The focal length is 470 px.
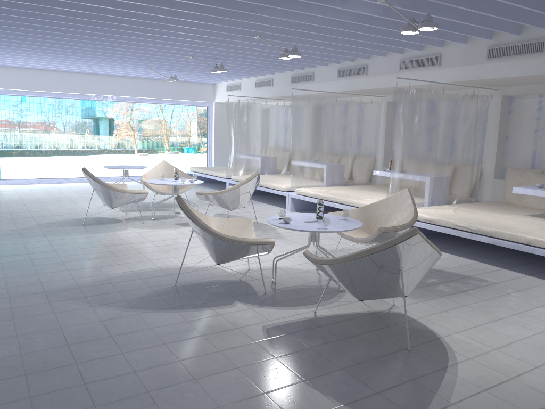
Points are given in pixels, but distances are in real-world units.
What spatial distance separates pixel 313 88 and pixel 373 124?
129 centimetres

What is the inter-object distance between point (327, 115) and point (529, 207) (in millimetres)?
3370

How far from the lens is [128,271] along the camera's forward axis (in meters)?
4.29

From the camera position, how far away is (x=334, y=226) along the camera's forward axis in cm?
390

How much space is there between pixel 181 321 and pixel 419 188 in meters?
4.02

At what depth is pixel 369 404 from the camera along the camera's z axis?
7.50 feet

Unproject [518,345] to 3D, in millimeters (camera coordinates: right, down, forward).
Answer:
(1557, 890, 2985)

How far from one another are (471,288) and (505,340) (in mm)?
1044

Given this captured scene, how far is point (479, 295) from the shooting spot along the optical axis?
391 cm

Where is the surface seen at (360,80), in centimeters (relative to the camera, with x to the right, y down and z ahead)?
(142, -200, 762)

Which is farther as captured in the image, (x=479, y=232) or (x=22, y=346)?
(x=479, y=232)

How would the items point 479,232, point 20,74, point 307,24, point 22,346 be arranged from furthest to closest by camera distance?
point 20,74, point 307,24, point 479,232, point 22,346

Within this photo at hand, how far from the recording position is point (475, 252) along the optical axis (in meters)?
5.35

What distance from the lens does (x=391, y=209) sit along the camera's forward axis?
4890mm

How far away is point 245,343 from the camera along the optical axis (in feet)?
9.53

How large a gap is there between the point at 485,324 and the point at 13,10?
551 centimetres

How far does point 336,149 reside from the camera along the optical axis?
8.13 metres

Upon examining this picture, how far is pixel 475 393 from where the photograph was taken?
7.90ft

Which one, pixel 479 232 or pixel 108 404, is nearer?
pixel 108 404

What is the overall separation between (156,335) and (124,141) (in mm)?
10727

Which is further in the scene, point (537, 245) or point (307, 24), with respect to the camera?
point (307, 24)

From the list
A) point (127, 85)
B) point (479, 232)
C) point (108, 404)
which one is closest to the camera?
point (108, 404)

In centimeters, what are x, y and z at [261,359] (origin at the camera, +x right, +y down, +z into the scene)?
(-7, 89, 270)
